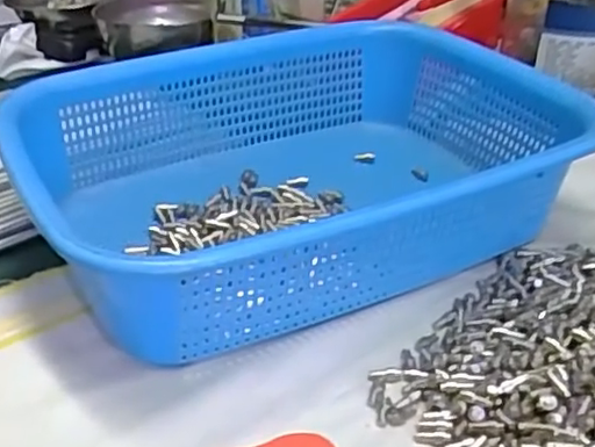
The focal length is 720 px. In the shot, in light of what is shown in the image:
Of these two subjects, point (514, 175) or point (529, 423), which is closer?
point (529, 423)

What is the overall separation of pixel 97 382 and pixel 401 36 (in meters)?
0.30

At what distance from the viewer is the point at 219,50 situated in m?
0.45

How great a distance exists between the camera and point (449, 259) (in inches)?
14.30

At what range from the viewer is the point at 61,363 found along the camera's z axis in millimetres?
318

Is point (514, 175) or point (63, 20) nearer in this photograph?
point (514, 175)

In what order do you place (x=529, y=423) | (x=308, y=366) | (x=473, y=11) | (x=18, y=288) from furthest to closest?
(x=473, y=11) → (x=18, y=288) → (x=308, y=366) → (x=529, y=423)

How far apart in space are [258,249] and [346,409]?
79 millimetres

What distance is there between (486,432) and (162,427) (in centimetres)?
12.5

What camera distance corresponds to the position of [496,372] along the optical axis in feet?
0.97

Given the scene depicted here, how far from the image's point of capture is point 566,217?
0.42 metres

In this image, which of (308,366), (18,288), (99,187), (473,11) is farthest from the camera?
(473,11)

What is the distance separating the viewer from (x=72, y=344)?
328 millimetres

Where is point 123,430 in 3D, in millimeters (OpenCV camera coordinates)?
(-69, 83, 282)

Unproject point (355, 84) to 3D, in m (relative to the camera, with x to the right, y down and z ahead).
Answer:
(0.038, -0.094, 0.497)

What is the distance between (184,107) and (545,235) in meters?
0.23

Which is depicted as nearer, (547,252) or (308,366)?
(308,366)

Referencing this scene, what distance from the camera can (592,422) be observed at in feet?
0.86

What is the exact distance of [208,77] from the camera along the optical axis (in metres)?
0.45

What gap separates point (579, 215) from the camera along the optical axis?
0.42 meters

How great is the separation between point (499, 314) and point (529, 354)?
37 millimetres

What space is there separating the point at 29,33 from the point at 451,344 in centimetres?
55.3

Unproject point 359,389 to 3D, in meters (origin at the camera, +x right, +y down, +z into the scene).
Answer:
(0.026, 0.070, 0.303)
